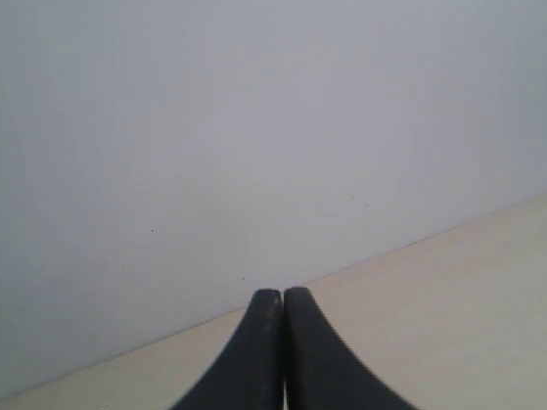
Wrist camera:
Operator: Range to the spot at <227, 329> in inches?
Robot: around 27.1 inches
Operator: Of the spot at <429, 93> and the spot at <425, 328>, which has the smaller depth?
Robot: the spot at <425, 328>
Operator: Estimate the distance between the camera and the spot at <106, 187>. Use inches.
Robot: around 25.5 inches
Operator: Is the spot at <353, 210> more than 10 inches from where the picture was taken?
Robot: yes
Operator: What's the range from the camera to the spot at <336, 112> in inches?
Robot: around 24.5 inches
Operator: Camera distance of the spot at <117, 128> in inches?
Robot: around 24.3 inches
